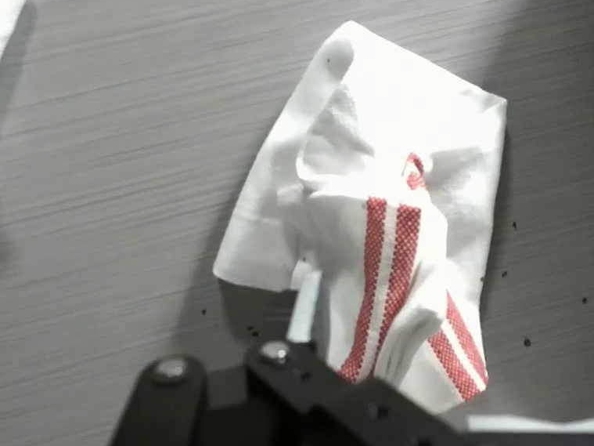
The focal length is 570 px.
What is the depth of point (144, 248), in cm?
30.0
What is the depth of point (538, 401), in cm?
34.5
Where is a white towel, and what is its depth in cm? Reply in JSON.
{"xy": [366, 199], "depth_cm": 23.1}
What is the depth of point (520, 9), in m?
0.30
